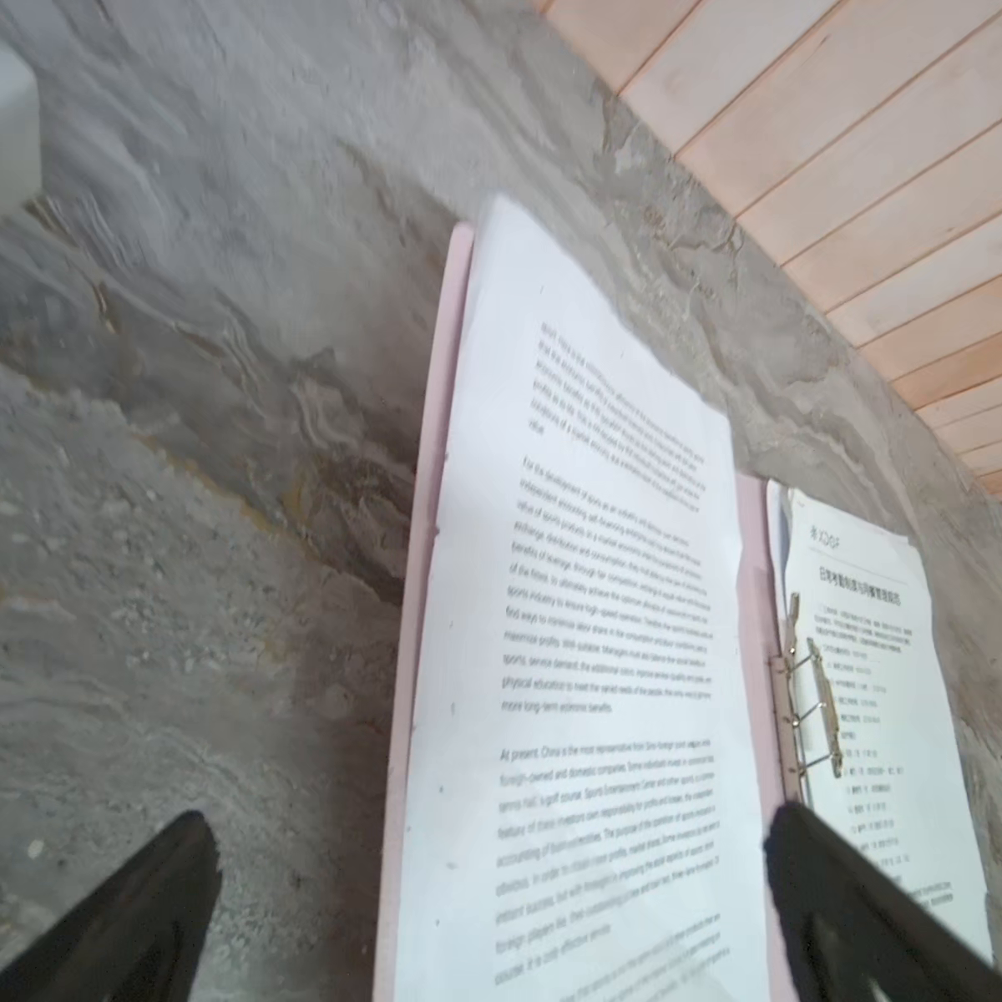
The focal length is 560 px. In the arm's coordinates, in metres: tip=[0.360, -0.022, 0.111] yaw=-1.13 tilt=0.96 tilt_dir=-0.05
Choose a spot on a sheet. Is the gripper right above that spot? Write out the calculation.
Sheet: at (581, 864)
Where the gripper would land: (307, 795)
Offset right in the picture ≈ 0.083 m
Offset up in the picture ≈ -0.023 m
Picture right, in the arm's axes = (cos(yaw), sin(yaw)) = (cos(-1.13), sin(-1.13)) = (0.427, -0.904)
Picture up, in the arm's axes = (-sin(yaw), cos(yaw)) = (0.904, 0.427)
Move = offset right · picture right + offset up · picture up = 0.083 · (0.427, -0.904) + (-0.023) · (0.904, 0.427) = (0.015, -0.085) m
New position = tip + move = (0.360, -0.022) + (0.015, -0.085) = (0.375, -0.107) m
Length of the move = √(0.015² + (-0.085)²) = 0.086 m
Lined up (within 0.02 m)? 0.086 ≥ 0.02, so no
